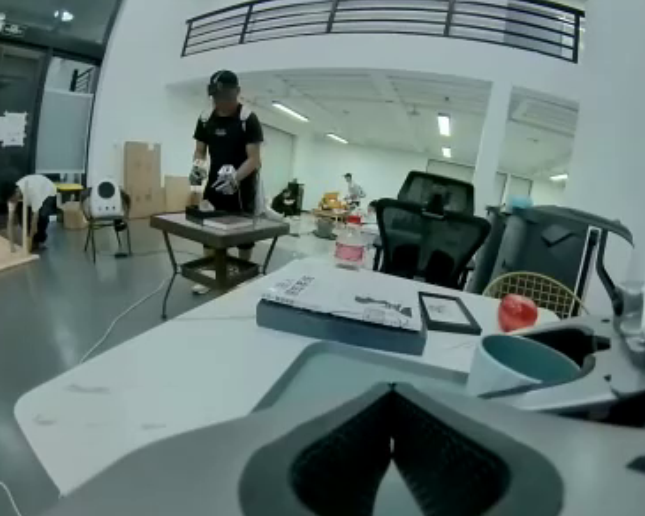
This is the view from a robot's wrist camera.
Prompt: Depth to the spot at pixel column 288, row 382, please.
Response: 0.29 m

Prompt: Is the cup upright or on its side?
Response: Upright

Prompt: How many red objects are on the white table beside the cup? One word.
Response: One

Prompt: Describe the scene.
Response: A white table in the foreground holds a thick book or box, a small dark frame, a cup and a red object, with part of a gripper at the bottom edge. Behind it, a person in a black cap, dark clothes and gloves stands at a small brown table in a large white room. Office chairs, cardboard and other people are visible further back, beneath a balcony with a dark railing.

